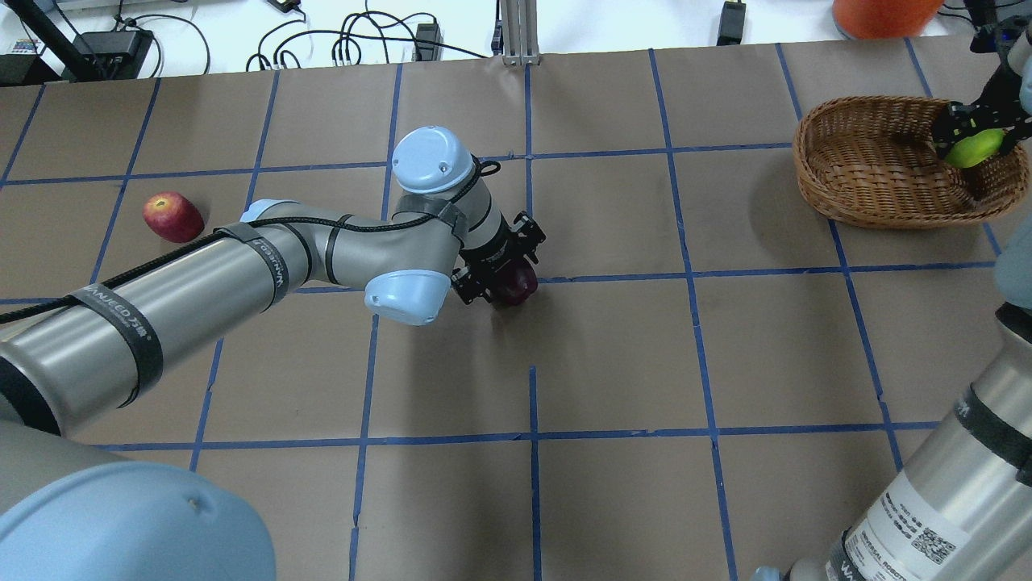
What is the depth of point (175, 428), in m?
0.820
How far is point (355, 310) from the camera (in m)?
0.879
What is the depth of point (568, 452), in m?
0.774
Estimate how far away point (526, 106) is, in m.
1.029
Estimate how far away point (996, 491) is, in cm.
37.4
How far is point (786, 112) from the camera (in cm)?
99.0
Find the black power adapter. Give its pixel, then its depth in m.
(122, 55), 1.226 m
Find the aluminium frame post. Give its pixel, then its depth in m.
(518, 18), 0.972 m
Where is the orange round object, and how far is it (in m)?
(863, 19), 1.101 m
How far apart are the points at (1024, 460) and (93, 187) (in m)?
1.296
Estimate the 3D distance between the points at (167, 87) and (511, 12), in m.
0.692
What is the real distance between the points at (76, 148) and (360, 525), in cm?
89.2
